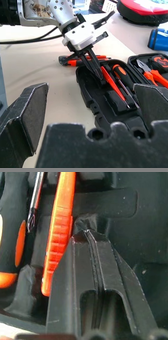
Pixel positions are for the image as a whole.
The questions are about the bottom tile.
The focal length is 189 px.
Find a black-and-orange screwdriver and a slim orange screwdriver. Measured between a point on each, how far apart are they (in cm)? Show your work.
Black-and-orange screwdriver: pixel (5, 239), depth ≈ 11.9 cm
Slim orange screwdriver: pixel (59, 212), depth ≈ 10.4 cm
Offset in the image plane ≈ 3.9 cm
Depth offset = 11.9 - 10.4 = 1.5 cm
Distance = √(offset in the image plane² + depth offset²) = √(3.9² + 1.5²) = 4.2 cm
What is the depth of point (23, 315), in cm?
10.1
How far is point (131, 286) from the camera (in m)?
0.060
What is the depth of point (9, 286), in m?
0.119
